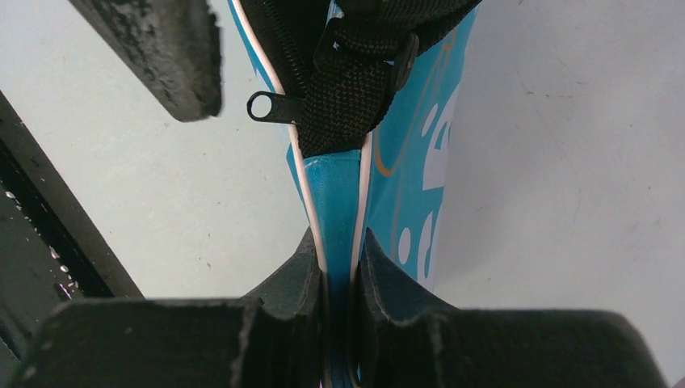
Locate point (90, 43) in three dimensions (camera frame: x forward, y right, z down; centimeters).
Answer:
(26.7, -19.8, -11.7)

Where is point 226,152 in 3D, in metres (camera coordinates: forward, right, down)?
(0.288, -0.099, -0.035)

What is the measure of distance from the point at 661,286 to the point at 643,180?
0.120m

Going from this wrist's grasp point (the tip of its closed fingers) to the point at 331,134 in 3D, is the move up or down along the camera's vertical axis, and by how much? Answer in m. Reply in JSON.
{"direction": "up", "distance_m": 0.033}

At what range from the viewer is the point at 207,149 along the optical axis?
28.6 centimetres

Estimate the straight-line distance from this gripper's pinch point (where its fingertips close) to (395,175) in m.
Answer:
0.037

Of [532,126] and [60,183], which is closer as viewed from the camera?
[60,183]

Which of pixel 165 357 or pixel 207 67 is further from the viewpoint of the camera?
pixel 207 67

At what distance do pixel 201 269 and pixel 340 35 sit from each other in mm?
255

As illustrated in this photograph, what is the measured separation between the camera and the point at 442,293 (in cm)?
32.9

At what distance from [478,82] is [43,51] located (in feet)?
1.188

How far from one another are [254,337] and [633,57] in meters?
0.477

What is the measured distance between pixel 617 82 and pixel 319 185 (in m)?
0.407

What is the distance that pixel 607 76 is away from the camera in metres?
0.356

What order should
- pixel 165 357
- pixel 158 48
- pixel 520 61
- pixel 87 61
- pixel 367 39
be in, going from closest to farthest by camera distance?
pixel 165 357 < pixel 158 48 < pixel 367 39 < pixel 87 61 < pixel 520 61

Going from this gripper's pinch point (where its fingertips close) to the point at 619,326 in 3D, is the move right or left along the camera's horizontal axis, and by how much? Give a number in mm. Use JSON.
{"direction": "right", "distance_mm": 28}

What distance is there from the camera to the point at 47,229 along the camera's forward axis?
0.882 feet

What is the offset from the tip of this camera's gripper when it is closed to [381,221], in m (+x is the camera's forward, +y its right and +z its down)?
(0.011, 0.018, -0.004)

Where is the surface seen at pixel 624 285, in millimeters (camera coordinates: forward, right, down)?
(369, 299, 98)

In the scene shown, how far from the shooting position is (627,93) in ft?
1.186

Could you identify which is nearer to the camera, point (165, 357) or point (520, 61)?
point (165, 357)

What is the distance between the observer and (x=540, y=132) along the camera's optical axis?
0.344m

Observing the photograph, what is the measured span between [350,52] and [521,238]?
1.045 feet

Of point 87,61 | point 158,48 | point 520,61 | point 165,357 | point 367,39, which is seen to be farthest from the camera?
point 520,61

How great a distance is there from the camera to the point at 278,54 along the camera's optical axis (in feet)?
0.330

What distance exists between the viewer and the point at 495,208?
0.337 metres

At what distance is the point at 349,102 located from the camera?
0.301 feet
